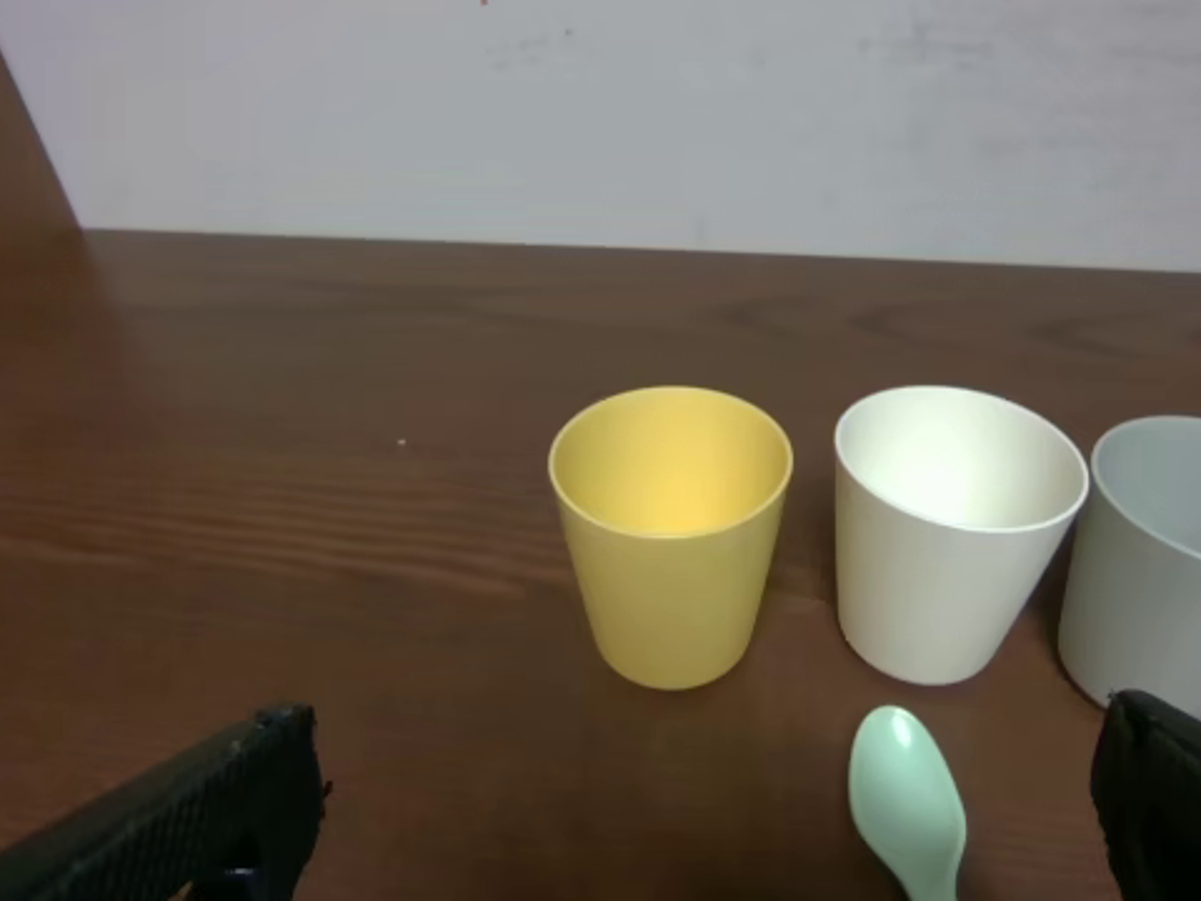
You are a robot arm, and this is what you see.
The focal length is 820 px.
Judging by the image, how wide do you think the yellow cup is? -> about 6.6 cm
Need depth of the yellow cup from the camera. -> about 29.3 cm
How far is the teal spoon from where the picture was taken? -> about 23.9 cm
